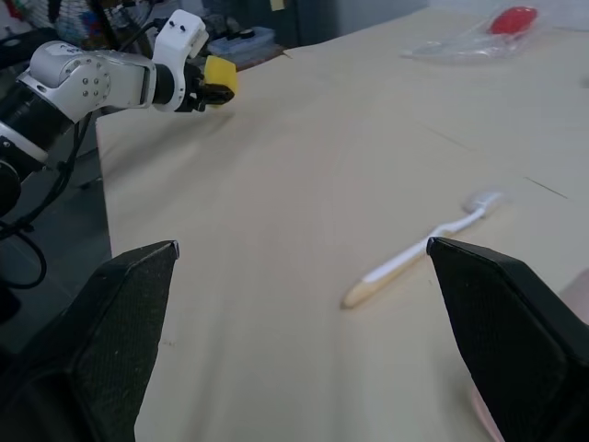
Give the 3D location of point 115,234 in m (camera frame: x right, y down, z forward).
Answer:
(-0.191, 0.017, 0.404)

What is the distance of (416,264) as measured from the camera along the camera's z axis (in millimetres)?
289

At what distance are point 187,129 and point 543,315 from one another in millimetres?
572

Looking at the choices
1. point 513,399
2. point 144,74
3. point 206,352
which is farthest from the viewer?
point 144,74

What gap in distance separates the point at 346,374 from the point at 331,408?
24 mm

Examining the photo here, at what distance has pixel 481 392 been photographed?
0.247 ft

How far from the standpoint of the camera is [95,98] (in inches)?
14.42

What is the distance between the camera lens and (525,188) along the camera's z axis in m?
0.34

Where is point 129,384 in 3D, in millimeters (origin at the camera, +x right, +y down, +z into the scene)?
(-30, 32, 68)

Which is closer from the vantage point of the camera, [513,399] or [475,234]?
[513,399]

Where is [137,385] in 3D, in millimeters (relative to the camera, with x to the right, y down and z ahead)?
(-30, 33, 72)

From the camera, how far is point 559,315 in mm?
61

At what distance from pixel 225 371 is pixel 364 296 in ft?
0.37

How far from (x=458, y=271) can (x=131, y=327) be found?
2.93 inches

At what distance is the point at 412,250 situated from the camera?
0.29 metres

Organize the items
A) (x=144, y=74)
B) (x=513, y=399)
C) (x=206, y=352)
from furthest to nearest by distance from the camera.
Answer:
(x=144, y=74), (x=206, y=352), (x=513, y=399)

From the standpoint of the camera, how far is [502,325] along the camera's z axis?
0.07 meters

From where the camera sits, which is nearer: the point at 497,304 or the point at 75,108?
the point at 497,304

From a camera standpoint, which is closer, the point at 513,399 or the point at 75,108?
the point at 513,399

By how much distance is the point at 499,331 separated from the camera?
6.9 cm

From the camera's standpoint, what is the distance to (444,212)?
0.33 meters

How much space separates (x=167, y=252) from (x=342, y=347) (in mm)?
189

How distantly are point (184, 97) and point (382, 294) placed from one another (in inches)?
13.97
